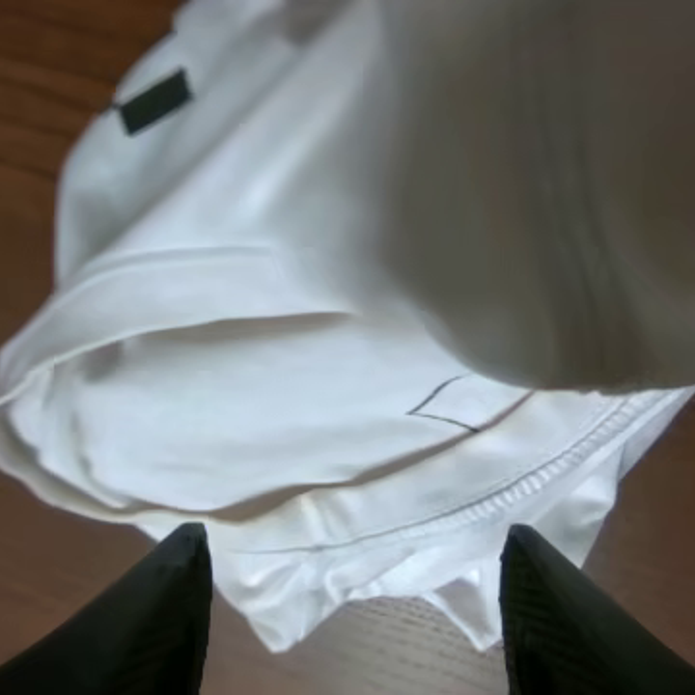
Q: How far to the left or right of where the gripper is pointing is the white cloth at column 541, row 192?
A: 4.5cm right
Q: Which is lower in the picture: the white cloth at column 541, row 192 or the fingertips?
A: the fingertips
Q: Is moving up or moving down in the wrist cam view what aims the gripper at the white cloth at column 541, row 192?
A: up
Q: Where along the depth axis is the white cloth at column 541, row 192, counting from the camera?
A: 15.6cm
